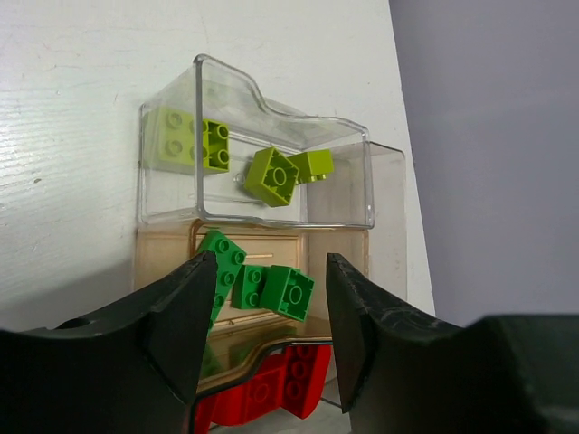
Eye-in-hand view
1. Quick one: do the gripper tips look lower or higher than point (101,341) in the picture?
Higher.
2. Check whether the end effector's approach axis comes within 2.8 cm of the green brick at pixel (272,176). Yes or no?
No.
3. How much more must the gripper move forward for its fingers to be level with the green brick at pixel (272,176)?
10.5 cm.
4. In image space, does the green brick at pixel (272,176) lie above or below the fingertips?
Above.
